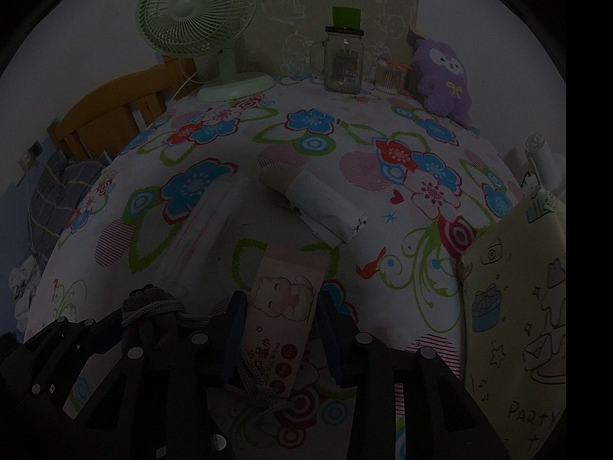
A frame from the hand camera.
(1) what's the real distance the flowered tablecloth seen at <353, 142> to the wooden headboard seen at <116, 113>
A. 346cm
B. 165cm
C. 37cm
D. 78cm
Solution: D.
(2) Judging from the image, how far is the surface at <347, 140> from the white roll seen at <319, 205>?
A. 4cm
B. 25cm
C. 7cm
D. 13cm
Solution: D.
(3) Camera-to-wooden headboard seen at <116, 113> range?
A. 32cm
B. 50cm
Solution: B.
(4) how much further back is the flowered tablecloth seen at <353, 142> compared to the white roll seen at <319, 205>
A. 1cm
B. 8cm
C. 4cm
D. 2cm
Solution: B.
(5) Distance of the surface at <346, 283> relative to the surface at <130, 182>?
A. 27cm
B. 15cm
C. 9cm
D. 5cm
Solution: A.
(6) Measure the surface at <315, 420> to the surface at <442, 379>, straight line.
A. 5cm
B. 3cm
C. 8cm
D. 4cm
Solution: C.
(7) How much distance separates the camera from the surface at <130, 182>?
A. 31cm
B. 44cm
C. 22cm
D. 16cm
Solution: C.
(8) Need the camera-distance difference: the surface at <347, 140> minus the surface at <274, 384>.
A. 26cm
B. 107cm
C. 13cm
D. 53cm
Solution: C.
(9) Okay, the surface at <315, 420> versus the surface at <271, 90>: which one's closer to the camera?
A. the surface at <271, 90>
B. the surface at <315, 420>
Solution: B.
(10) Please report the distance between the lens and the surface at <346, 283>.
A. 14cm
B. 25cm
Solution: A.
